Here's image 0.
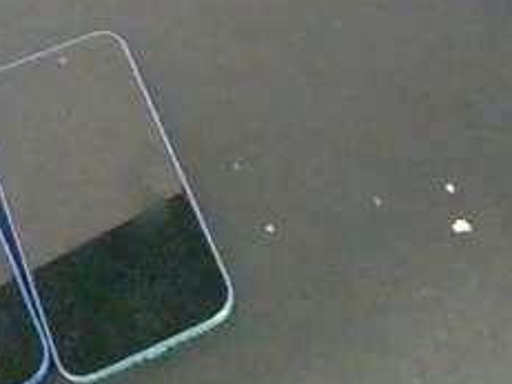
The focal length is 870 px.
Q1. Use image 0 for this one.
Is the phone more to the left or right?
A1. left

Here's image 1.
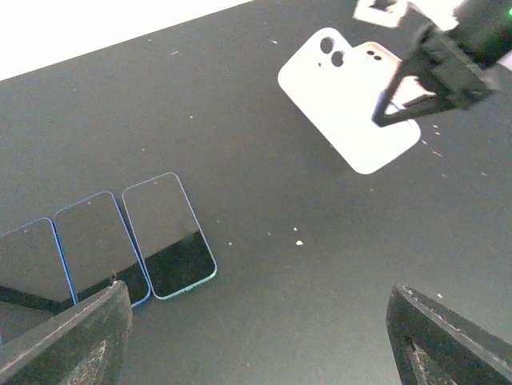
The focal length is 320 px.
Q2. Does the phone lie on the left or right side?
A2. left

